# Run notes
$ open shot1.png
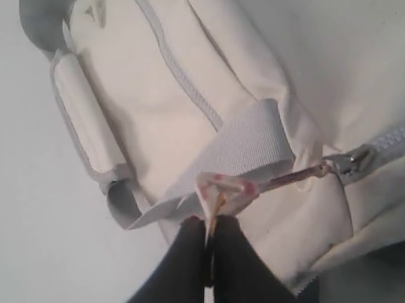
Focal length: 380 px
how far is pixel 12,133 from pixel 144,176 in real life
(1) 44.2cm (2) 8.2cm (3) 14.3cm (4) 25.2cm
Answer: 3
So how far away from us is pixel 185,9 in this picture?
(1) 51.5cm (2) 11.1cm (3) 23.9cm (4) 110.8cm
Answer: 3
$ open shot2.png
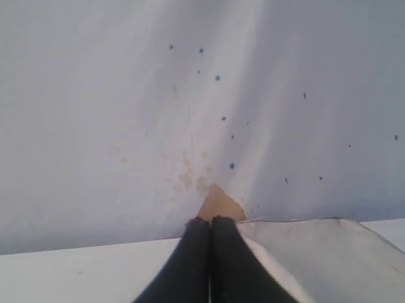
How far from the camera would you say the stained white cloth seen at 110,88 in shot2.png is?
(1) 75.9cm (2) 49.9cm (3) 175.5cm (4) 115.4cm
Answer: 1
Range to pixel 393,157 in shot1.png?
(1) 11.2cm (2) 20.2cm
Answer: 2
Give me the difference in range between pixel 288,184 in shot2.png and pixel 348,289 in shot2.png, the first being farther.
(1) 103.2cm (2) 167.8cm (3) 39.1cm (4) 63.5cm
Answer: 3
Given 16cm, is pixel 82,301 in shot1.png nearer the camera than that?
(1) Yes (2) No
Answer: 2
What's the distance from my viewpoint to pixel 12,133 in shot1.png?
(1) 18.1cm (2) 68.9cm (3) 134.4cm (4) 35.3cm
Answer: 4
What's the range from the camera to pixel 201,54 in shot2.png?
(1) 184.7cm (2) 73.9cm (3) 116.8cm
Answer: 2
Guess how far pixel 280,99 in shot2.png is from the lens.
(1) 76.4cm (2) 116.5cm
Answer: 1
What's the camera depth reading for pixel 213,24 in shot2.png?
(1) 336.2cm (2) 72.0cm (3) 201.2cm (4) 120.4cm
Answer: 2
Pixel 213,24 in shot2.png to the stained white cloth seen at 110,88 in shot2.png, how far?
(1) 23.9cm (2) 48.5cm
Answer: 1
